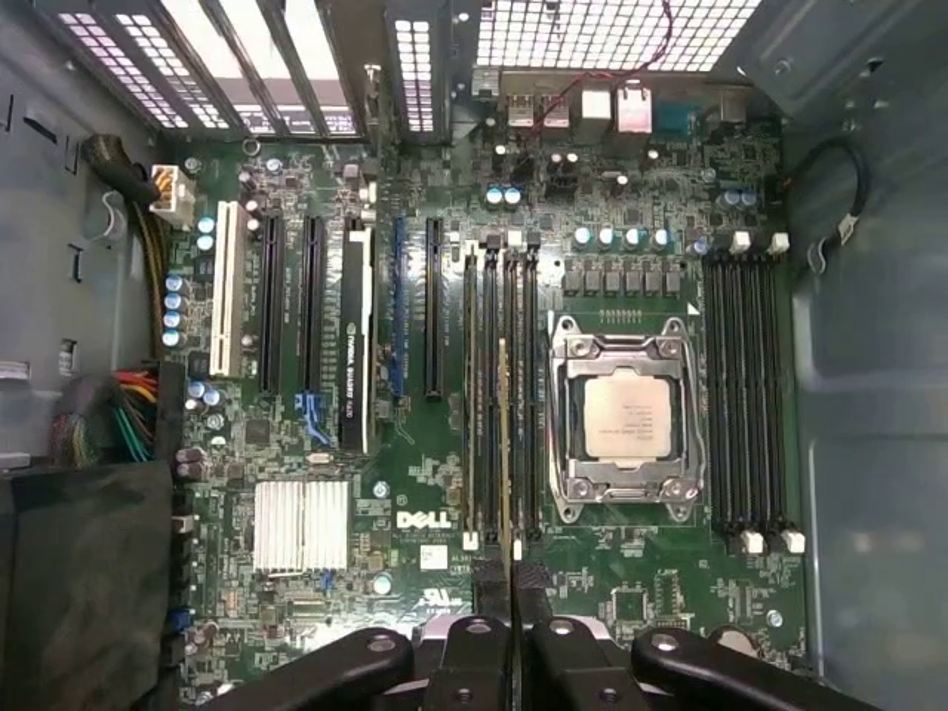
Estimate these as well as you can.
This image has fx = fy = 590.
Toward the black memory sockets @ 529,384, how far does the processor @ 622,415 need to go in each camera direction: left/right, up/down, forward/back? Answer: 46 mm to the left, 15 mm up and 4 mm forward.
is the processor more than 100 mm across Answer: No.
